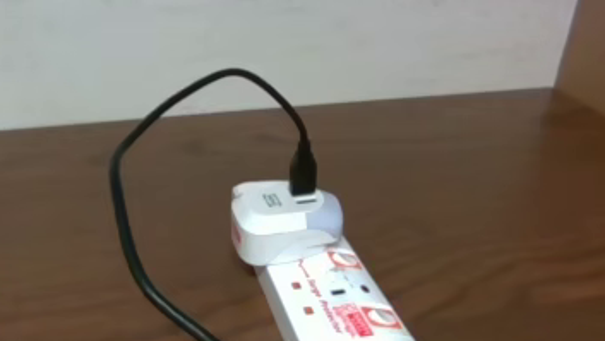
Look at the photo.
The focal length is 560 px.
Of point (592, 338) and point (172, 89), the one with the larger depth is point (172, 89).
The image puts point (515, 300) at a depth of 37.9 cm.
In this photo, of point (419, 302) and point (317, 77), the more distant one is point (317, 77).
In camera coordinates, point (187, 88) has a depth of 59.9 cm.
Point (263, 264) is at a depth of 34.9 cm.
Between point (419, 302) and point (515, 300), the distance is 6.3 cm.
